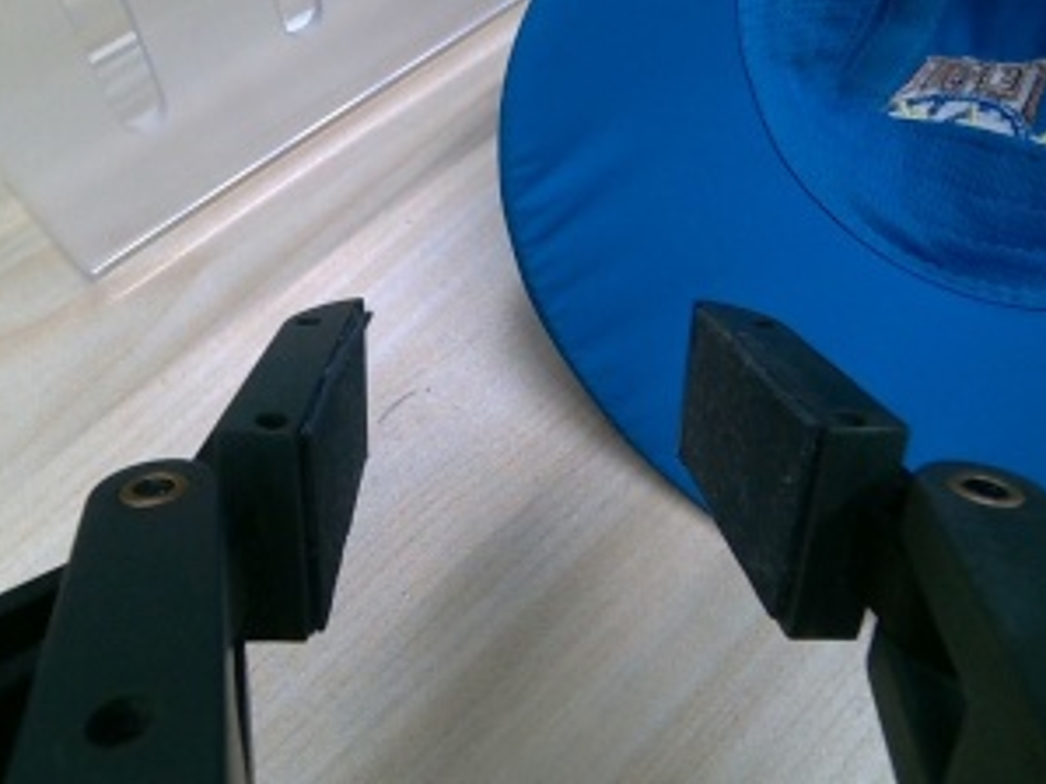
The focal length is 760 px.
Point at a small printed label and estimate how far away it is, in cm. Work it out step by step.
Location: (981, 92)
Endpoints: (893, 101), (1040, 101)
Apparent size = 1040 − 893 = 147 px
Actual size ≈ 3.0 cm
Distance = focal length × actual size ÷ apparent size = 760 × 3.0 ÷ 147 = 15.5 cm
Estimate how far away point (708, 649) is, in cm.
12.6
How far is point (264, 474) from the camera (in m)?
0.075
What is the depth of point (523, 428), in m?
0.147
